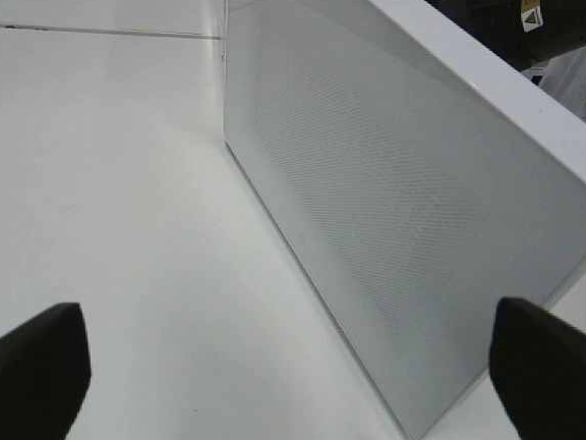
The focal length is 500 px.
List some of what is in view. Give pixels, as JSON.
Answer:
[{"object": "white mesh panel", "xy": [417, 209]}]

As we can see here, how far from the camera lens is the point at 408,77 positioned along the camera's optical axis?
9.73 inches

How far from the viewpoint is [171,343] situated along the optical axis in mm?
382

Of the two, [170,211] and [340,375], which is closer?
[340,375]

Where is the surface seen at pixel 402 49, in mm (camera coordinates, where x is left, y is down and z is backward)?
(-54, -84, -245)

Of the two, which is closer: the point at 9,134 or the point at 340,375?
the point at 340,375

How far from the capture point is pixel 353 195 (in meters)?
0.325

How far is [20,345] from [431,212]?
20.8cm

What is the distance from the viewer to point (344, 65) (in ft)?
0.963

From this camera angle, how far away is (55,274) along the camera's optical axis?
1.346 ft

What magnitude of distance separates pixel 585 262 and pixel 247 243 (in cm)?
30.1

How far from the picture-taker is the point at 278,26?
355 millimetres

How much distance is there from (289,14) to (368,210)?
14.3 cm

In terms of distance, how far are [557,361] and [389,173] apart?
0.637ft

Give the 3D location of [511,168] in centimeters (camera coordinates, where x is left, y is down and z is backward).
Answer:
(-9.0, -2.1, -20.8)

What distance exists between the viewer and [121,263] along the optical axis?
1.390 ft

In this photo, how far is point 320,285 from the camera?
0.418 m

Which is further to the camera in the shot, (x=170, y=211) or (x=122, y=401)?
(x=170, y=211)
